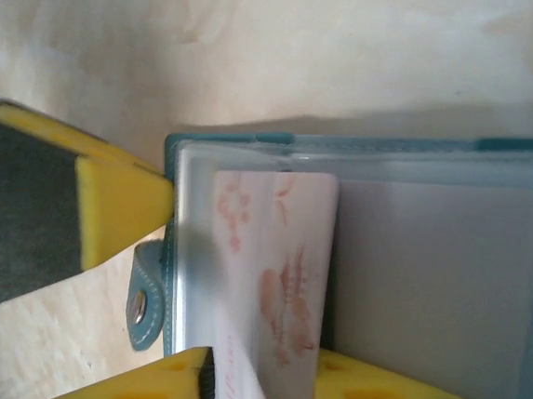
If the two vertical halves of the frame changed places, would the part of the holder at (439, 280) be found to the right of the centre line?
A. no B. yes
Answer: A. no
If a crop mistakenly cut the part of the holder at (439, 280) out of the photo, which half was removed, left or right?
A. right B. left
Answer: A. right
